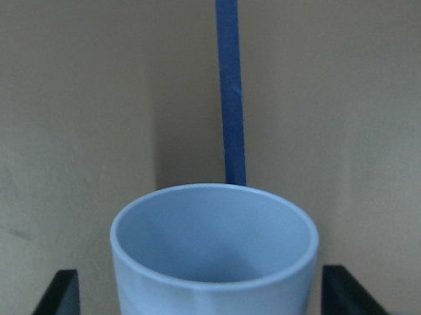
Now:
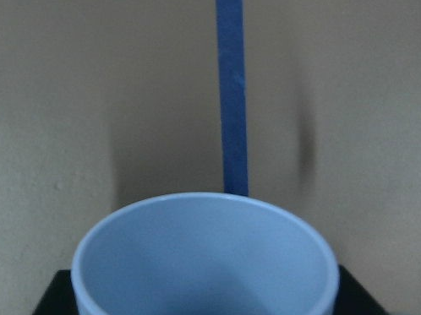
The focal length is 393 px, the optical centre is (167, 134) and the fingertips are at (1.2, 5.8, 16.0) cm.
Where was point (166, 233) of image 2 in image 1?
[181, 217]
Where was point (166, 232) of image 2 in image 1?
[180, 216]
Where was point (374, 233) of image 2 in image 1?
[352, 216]
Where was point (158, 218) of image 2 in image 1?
[172, 204]
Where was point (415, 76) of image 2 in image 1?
[381, 85]
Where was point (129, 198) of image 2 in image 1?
[148, 188]
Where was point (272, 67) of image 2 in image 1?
[263, 79]
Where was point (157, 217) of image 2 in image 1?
[171, 203]
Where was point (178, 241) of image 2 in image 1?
[190, 224]
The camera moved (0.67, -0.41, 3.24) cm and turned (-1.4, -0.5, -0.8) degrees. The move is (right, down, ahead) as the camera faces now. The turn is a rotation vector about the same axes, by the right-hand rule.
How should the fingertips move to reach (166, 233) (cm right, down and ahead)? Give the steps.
Match in image 1: (181, 217)
Lens distortion: small
Corrected for the turn = (181, 217) rotated by (1.4, 0.5, 0.8) degrees = (183, 207)
Parallax in y = 207 - 233 = -26 px
Pixels from centre = 207 - 134 = 73 px
Depth = (focal length * move down - pixels from centre * move ahead) / parallax = (393 * (-0.41) - 73 * 3.24) / (-26) = (-161.13 - 236.52) / (-26) = -397.65 / (-26) = 15.3 cm
Right of the camera = (x - centre x) * depth / focal length = (166 - 167) * 15.3 / 393 = 0.0 cm
Down from the camera = (y - centre y) * depth / focal length = (233 - 134) * 15.3 / 393 = 3.9 cm
Offset = (right, down, depth) - fingertips = (0.0, 3.9, 15.3) - (1.2, 5.8, 16.0) = (-1.2, -1.9, -0.7) cm
Between the fingers? no
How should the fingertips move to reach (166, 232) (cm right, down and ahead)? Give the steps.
Match in image 1: (180, 216)
Lens distortion: small
Corrected for the turn = (180, 216) rotated by (1.4, 0.5, 0.8) degrees = (182, 206)
Parallax in y = 206 - 232 = -26 px
Pixels from centre = 206 - 134 = 72 px
Depth = (focal length * move down - pixels from centre * move ahead) / parallax = (393 * (-0.41) - 72 * 3.24) / (-26) = (-161.13 - 233.28) / (-26) = -394.41 / (-26) = 15.2 cm
Right of the camera = (x - centre x) * depth / focal length = (166 - 167) * 15.2 / 393 = 0.0 cm
Down from the camera = (y - centre y) * depth / focal length = (232 - 134) * 15.2 / 393 = 3.8 cm
Offset = (right, down, depth) - fingertips = (0.0, 3.8, 15.2) - (1.2, 5.8, 16.0) = (-1.2, -2.0, -0.8) cm
Between the fingers? no
